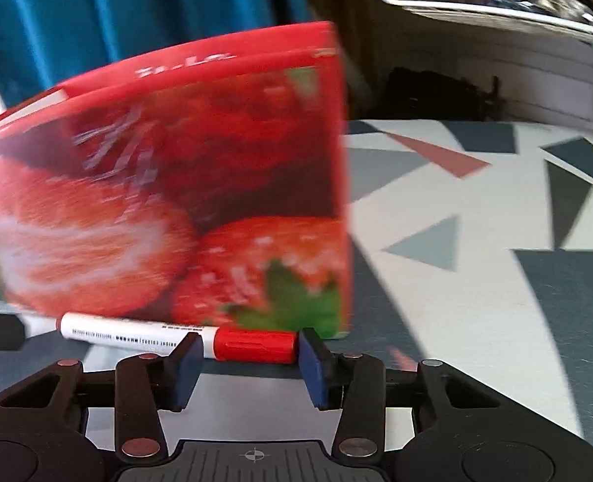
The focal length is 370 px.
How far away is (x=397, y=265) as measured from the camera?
21.2 centimetres

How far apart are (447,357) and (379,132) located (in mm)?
296

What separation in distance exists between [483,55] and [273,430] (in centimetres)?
95.6

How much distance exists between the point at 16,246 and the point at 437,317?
0.231 meters

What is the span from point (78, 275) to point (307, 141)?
0.137 meters

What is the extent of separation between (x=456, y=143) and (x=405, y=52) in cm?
63.1

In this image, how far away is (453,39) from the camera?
773mm

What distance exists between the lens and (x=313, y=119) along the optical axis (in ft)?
0.366

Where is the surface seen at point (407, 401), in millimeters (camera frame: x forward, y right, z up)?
(88, 30, -42)

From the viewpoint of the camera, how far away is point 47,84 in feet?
1.367

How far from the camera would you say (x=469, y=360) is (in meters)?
0.152

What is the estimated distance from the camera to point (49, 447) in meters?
0.045

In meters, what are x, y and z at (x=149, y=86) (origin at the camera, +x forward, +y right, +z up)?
(0.109, -0.048, 0.052)

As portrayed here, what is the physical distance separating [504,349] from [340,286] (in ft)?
0.293

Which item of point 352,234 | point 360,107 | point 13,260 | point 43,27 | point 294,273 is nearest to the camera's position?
point 294,273

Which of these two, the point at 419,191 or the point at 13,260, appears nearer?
the point at 13,260

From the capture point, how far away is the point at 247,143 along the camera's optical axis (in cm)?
11.9

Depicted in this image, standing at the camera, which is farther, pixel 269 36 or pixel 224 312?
pixel 269 36

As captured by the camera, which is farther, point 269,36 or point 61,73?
point 61,73

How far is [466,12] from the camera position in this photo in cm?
32.3

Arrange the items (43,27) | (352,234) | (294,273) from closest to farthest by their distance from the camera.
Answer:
1. (294,273)
2. (352,234)
3. (43,27)

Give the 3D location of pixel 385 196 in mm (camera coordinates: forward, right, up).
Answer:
(279, 69, 34)

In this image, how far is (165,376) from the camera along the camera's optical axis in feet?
0.286
